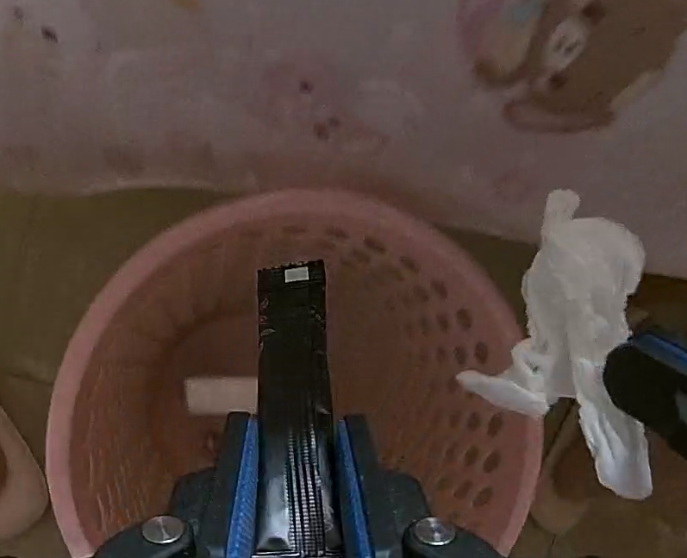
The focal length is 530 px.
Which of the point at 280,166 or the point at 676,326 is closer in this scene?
the point at 280,166

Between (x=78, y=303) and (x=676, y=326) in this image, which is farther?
(x=676, y=326)

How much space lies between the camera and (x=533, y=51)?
11.7 centimetres

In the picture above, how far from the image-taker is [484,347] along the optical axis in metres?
0.279

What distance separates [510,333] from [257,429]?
0.570 feet

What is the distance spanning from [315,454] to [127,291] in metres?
0.126

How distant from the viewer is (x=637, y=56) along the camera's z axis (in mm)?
104

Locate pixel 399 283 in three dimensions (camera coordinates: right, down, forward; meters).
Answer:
(0.031, 0.002, 0.295)

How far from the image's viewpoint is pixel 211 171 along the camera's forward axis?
0.268 metres

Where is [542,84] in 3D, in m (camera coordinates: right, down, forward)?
(0.055, -0.052, 0.130)

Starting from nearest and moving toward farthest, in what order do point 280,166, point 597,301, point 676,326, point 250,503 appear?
point 250,503
point 597,301
point 280,166
point 676,326

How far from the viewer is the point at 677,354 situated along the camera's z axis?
10.4 centimetres

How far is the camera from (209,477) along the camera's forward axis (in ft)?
0.312

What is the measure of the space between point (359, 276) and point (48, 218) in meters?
0.266

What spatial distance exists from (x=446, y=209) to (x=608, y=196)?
0.291ft

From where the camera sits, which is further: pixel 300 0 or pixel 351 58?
pixel 351 58

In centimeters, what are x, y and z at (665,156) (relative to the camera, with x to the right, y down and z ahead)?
(10.1, -3.8, 14.0)

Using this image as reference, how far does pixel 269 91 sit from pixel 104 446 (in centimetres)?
19.5

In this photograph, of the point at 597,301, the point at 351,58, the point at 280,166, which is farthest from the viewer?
the point at 280,166

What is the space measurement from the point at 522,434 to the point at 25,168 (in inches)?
12.58

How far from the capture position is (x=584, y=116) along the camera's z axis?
0.453ft

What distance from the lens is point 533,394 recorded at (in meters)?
0.135

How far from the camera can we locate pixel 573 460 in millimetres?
497
